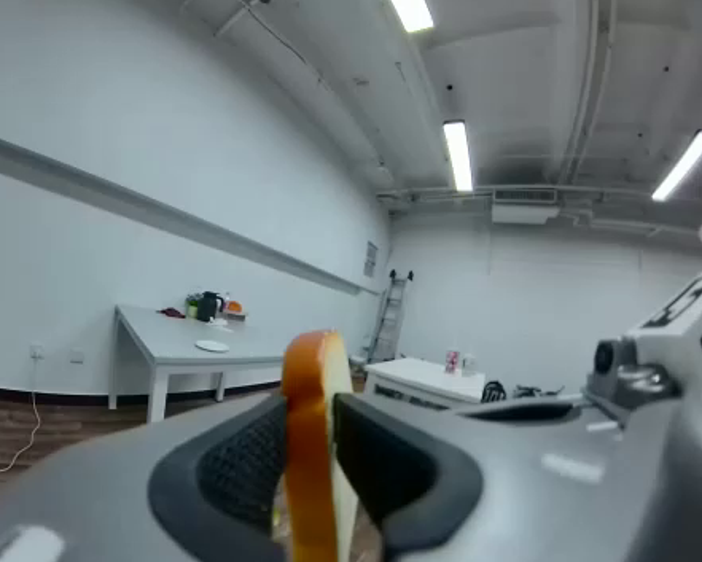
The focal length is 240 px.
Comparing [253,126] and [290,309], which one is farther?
[290,309]

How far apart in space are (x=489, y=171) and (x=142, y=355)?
4471 millimetres

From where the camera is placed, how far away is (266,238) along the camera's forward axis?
77.44 inches

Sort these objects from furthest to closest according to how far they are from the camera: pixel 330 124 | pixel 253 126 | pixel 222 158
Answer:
pixel 330 124, pixel 253 126, pixel 222 158

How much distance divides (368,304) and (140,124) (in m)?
3.720

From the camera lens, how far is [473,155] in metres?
2.928

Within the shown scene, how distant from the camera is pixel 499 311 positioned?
11.652 ft

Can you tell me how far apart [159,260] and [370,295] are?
323.1 cm

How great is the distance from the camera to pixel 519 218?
324.3cm

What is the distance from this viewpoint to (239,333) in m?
1.364

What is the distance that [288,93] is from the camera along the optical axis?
6.532 feet

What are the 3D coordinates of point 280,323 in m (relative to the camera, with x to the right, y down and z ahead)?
(-0.726, 0.460, 2.427)

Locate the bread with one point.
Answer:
(311, 481)

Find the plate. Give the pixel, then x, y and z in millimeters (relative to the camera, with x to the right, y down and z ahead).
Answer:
(212, 344), at (-594, 287, 917)

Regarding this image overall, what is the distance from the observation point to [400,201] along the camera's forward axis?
3.940 meters

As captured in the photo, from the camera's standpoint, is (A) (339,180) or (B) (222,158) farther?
(A) (339,180)

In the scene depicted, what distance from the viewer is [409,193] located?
366.9 cm

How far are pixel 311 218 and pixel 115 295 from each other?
1.923m

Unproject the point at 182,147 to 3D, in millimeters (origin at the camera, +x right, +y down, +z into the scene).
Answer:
(-1087, -908, 1215)
